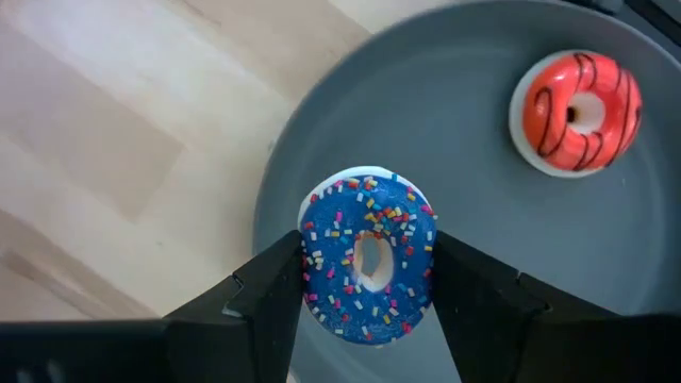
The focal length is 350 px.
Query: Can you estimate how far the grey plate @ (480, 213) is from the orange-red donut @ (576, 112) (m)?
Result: The distance of the orange-red donut @ (576, 112) from the grey plate @ (480, 213) is about 0.055 m.
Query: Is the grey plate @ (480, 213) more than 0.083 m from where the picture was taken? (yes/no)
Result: yes
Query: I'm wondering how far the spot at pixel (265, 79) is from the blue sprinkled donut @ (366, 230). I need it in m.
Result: The direct distance between the blue sprinkled donut @ (366, 230) and the spot at pixel (265, 79) works out to 0.090 m.
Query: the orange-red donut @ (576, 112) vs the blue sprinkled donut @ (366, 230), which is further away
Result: For the orange-red donut @ (576, 112) versus the blue sprinkled donut @ (366, 230), the deeper object is the orange-red donut.
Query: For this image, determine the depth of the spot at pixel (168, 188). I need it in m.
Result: In camera coordinates, the spot at pixel (168, 188) has a depth of 0.157 m.
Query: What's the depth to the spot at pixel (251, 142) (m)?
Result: The spot at pixel (251, 142) appears at a camera distance of 0.155 m.
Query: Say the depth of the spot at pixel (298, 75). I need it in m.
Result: The spot at pixel (298, 75) sits 0.151 m from the camera.
